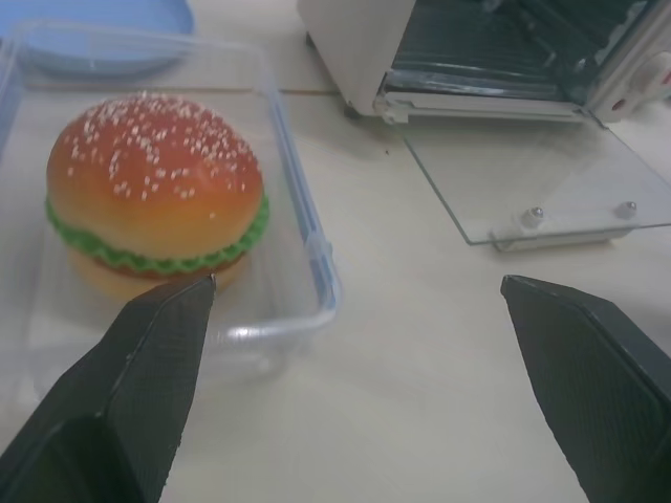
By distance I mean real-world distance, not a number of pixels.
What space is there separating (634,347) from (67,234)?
19.4cm

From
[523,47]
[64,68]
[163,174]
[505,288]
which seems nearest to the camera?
[505,288]

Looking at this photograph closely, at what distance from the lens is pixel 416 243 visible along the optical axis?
255mm

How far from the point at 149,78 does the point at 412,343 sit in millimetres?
253

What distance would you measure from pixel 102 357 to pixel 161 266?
0.12 metres

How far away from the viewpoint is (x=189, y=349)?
8.1 centimetres

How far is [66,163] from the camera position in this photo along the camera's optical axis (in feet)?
0.55

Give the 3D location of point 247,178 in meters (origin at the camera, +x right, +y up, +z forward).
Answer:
(-0.040, 0.034, 0.187)

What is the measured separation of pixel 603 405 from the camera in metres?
0.07

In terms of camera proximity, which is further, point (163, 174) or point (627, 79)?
point (627, 79)

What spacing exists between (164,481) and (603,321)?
0.08m

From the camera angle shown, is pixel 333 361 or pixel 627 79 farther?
pixel 627 79

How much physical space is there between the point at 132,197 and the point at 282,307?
0.280ft

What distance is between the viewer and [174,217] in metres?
0.17

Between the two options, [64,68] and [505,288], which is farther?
[64,68]

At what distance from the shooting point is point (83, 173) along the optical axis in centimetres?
16.4

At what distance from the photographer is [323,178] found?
0.27 m

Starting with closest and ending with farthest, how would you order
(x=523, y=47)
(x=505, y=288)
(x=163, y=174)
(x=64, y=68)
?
(x=505, y=288)
(x=163, y=174)
(x=64, y=68)
(x=523, y=47)

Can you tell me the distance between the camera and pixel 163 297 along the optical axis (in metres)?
0.08

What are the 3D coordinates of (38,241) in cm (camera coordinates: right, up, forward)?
(-14.3, 0.6, 19.6)

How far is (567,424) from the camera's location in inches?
2.96

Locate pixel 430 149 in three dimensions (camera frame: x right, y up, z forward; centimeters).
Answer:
(7.2, 7.9, 31.4)

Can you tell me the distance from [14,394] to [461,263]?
0.23 meters
